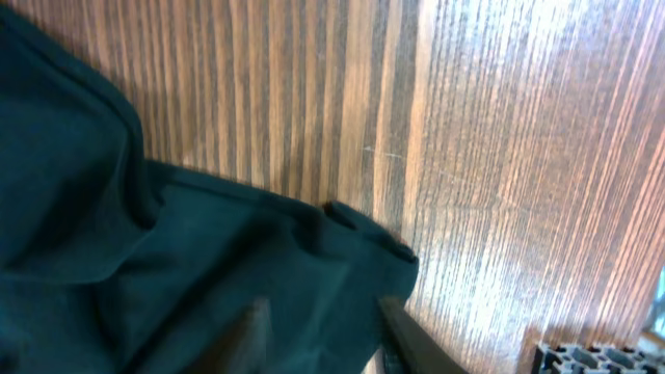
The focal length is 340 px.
The along-axis distance from the fingertips to the dark fabric @ (x=149, y=245) works out to 6.9 centimetres.
The horizontal offset in the image from the tool tip to the dark fabric @ (x=149, y=245) is 9.1 centimetres left.
